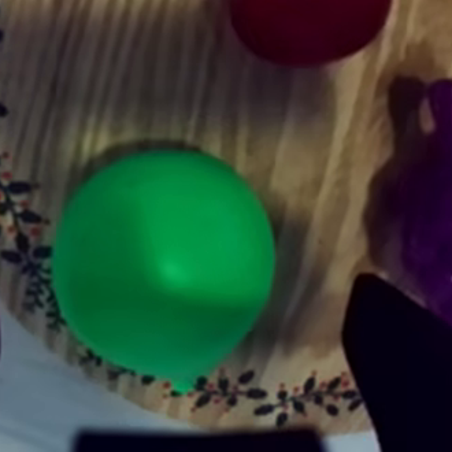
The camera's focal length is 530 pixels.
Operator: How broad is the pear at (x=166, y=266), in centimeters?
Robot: 6.5 centimeters
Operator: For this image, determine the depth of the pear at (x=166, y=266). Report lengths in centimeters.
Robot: 13.6 centimeters
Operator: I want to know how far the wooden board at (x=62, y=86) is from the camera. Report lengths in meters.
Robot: 0.172 meters
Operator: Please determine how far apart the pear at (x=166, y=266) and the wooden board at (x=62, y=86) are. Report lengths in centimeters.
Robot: 7.4 centimeters
